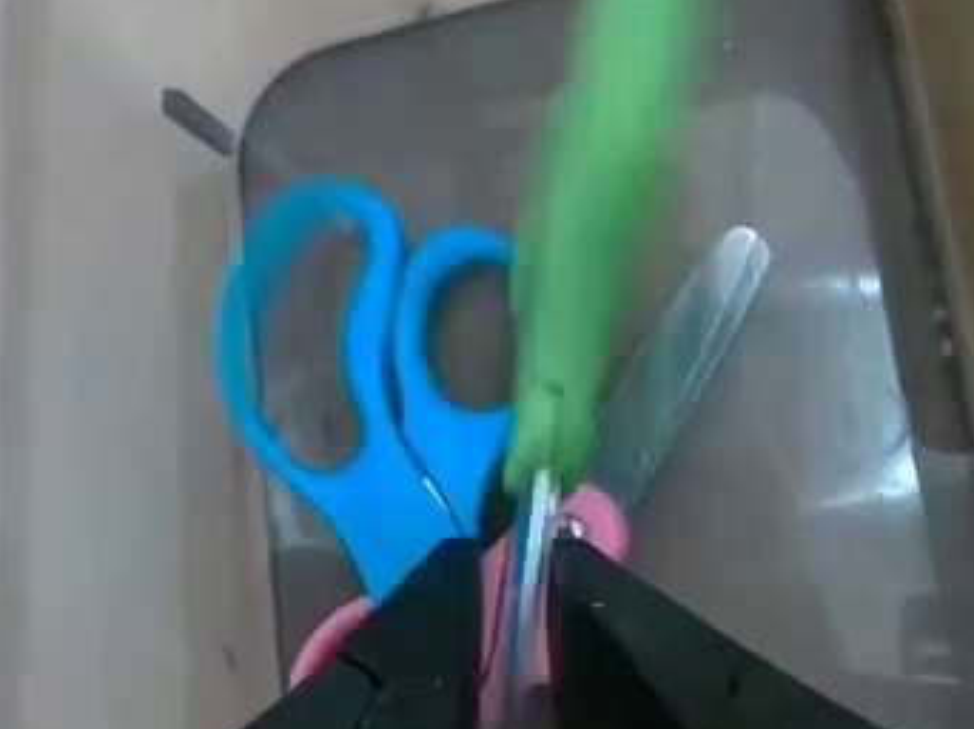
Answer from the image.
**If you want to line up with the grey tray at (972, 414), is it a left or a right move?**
Right, as far as I can tell.

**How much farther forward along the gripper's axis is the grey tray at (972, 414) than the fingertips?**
About 1.5 in along the axis.

